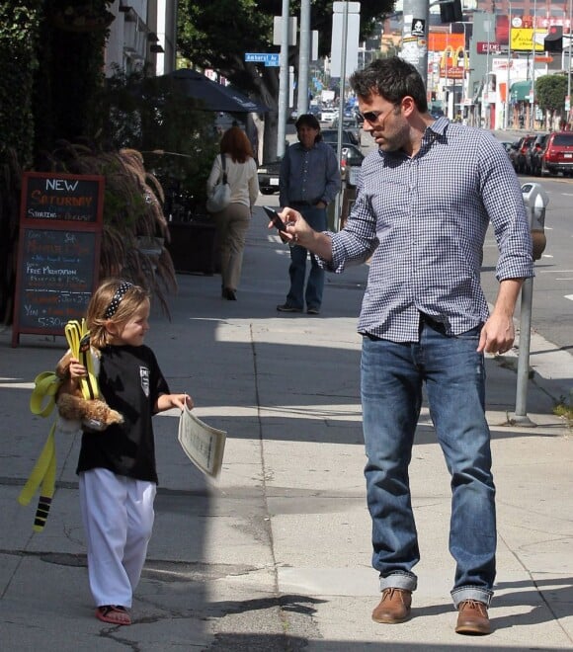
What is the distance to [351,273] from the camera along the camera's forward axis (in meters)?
18.8

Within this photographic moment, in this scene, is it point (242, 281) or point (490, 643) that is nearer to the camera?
point (490, 643)

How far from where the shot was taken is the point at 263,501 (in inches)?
263

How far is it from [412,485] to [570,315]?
8510mm

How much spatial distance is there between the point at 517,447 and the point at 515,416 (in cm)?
90

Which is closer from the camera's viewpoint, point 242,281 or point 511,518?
point 511,518

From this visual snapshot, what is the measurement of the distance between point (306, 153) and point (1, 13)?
137 inches

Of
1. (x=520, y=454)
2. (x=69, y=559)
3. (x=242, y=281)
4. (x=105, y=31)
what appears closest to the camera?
(x=69, y=559)

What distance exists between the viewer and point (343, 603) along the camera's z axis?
5234 mm

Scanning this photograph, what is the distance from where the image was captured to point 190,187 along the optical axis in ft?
54.6

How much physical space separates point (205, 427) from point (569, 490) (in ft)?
9.32

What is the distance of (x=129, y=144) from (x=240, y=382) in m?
6.07

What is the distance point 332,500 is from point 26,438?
1.86m

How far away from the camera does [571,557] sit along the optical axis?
5875 mm

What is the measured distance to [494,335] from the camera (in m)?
4.67

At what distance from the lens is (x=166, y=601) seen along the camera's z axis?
5.20m

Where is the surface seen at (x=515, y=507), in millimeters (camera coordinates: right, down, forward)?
(1099, 871, 6668)

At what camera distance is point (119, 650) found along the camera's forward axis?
15.1 feet

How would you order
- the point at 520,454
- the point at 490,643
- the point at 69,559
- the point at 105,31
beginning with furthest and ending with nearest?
1. the point at 105,31
2. the point at 520,454
3. the point at 69,559
4. the point at 490,643

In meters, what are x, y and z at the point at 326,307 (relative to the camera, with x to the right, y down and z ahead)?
(0.42, -0.19, 14.40)

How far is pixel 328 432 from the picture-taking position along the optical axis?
8297 mm

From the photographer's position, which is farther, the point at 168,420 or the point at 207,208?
the point at 207,208

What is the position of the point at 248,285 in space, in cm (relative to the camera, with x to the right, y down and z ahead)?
(-44, -46, 1609)
